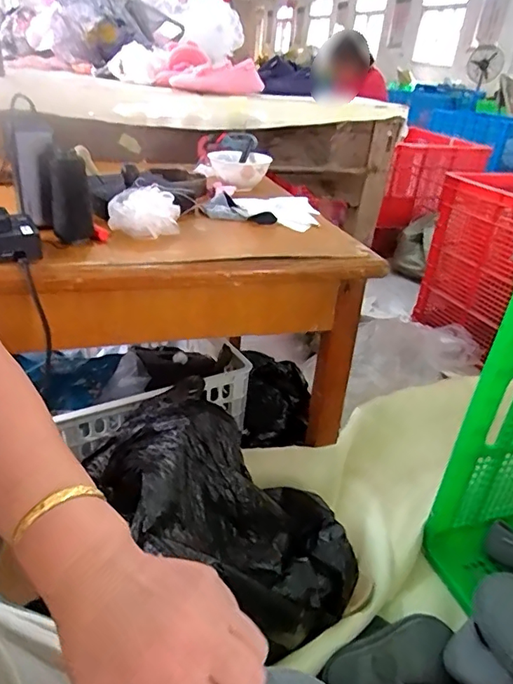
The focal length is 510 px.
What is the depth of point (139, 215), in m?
0.685
